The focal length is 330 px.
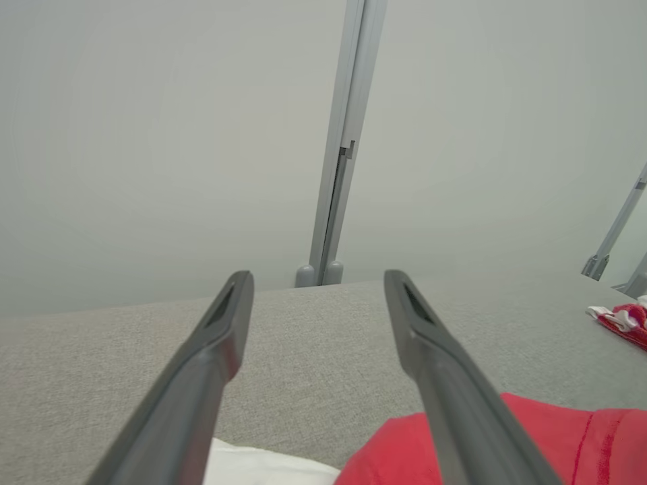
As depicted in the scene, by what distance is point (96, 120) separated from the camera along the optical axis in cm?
46.9

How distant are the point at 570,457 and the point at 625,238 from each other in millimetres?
1239

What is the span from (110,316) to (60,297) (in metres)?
0.343

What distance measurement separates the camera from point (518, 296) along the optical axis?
0.447 meters

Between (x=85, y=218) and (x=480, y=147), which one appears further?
(x=480, y=147)

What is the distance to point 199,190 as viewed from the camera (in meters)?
0.563

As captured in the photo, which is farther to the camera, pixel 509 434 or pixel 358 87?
pixel 358 87

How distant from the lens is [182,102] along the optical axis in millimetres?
500

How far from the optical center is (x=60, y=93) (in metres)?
0.441

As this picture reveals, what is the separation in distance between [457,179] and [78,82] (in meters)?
0.714

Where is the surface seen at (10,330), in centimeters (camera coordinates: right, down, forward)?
(-27.3, 7.6, 27.6)

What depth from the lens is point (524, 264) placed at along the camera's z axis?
0.990m

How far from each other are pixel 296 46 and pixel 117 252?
0.447m

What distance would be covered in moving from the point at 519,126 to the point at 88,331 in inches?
34.52

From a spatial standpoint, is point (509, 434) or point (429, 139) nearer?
point (509, 434)

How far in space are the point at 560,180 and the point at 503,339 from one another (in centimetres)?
75.0

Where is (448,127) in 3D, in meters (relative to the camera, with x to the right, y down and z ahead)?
(0.259, -0.238, 0.690)

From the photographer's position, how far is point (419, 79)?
626mm

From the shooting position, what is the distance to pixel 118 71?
45.5 cm

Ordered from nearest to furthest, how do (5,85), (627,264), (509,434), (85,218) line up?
(509,434), (5,85), (85,218), (627,264)

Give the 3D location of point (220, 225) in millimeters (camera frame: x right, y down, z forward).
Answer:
(-187, -30, 603)

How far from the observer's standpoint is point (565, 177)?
880 mm

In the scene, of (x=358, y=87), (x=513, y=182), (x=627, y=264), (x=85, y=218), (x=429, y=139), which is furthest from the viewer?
(x=627, y=264)
